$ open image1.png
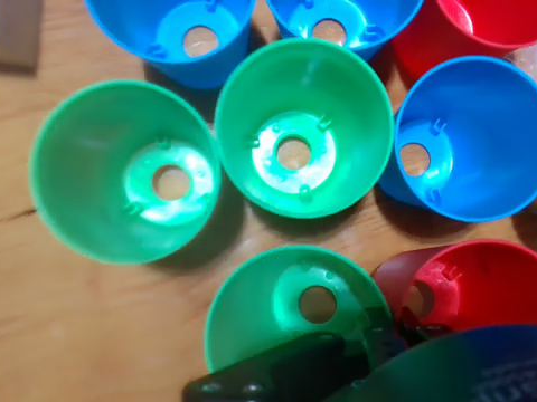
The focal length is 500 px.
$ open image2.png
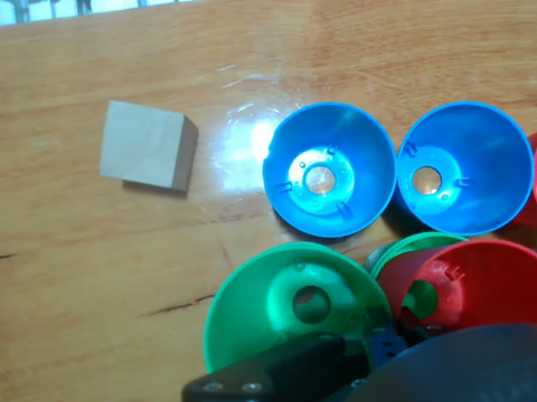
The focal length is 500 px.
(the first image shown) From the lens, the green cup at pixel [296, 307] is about 282 millimetres away.
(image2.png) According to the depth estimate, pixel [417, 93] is 374 millimetres from the camera.
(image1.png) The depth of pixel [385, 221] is 317 millimetres.
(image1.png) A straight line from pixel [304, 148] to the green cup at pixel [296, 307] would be 99 millimetres long.
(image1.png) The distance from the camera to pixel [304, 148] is 315 millimetres.
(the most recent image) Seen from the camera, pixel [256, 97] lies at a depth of 377 millimetres.
